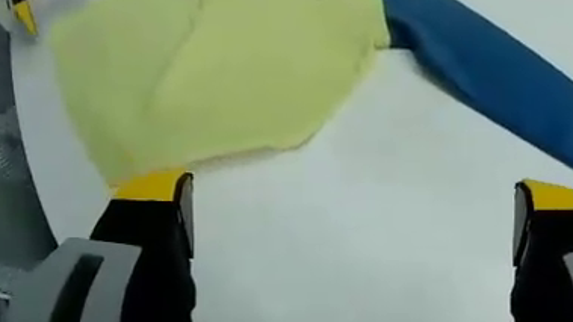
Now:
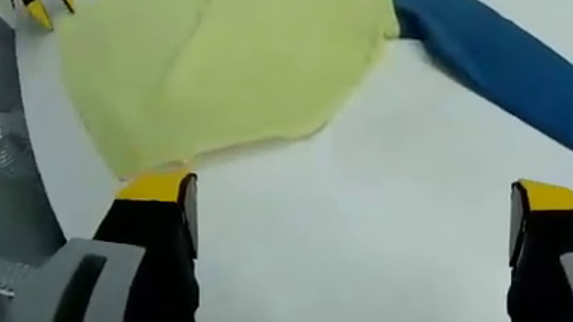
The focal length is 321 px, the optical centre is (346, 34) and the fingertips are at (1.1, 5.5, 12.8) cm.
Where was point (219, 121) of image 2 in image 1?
[211, 128]
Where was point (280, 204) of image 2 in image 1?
[271, 213]
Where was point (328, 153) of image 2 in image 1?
[320, 162]
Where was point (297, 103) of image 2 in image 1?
[287, 112]
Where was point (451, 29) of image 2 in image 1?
[442, 38]
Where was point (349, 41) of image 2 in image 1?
[342, 48]
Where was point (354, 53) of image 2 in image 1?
[346, 61]
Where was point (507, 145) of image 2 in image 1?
[497, 155]
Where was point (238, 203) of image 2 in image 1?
[230, 210]
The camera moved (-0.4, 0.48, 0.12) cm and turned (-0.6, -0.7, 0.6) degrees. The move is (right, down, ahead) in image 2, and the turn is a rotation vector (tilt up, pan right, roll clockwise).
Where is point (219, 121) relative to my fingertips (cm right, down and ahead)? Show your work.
Match in image 1: (211, 128)
Lens distortion: too large to triangulate
Depth by eye ≈ 20.6 cm
Right of the camera ≈ -8.8 cm
Down from the camera ≈ 6.1 cm
Offset = (right, down, depth) − fingertips = (-8.8, 6.1, 20.6) − (1.1, 5.5, 12.8) = (-9.9, 0.6, 7.8) cm
Between the fingers? no
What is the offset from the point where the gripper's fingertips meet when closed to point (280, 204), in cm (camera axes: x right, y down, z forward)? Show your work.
Match in image 1: (271, 213)
Lens distortion: too large to triangulate
Depth by eye ≈ 16.4 cm
Right of the camera ≈ -3.8 cm
Down from the camera ≈ 9.9 cm
Offset = (right, down, depth) − fingertips = (-3.8, 9.9, 16.4) − (1.1, 5.5, 12.8) = (-4.9, 4.4, 3.6) cm
Between the fingers? no
